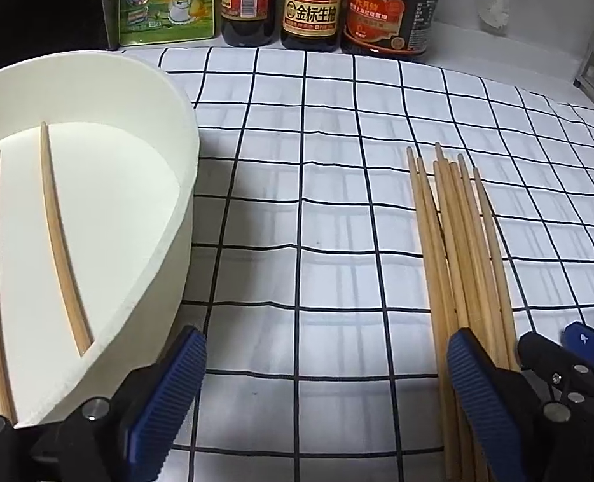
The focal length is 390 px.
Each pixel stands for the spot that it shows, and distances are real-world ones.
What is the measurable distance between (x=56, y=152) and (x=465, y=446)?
0.31 meters

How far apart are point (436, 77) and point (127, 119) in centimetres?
29.0

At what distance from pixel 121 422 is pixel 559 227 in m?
0.31

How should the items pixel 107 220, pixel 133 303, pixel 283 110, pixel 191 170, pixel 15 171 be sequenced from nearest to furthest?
pixel 133 303
pixel 191 170
pixel 107 220
pixel 15 171
pixel 283 110

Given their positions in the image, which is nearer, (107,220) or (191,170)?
(191,170)

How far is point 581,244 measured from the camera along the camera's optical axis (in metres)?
0.25

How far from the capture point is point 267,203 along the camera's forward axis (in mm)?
251

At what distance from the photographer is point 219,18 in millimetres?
420

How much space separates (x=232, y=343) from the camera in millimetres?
188

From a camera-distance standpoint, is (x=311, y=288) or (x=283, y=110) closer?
(x=311, y=288)

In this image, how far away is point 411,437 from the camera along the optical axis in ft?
0.53

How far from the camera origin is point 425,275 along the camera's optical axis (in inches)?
8.69

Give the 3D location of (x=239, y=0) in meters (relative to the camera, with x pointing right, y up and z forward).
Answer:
(-0.066, 0.257, 0.358)

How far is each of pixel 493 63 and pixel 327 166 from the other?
360 mm

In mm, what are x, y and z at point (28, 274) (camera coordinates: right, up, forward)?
(-148, -19, 177)

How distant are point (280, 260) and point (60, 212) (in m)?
0.14

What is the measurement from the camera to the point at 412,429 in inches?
6.43

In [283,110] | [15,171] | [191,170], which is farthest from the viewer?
[283,110]

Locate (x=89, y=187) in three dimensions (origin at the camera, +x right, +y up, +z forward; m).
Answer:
(-0.132, 0.033, 0.220)

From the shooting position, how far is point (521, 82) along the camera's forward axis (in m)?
0.43

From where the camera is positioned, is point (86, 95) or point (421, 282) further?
point (86, 95)

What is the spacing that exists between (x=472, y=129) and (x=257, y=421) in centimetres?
30.6

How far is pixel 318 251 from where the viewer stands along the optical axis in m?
0.23
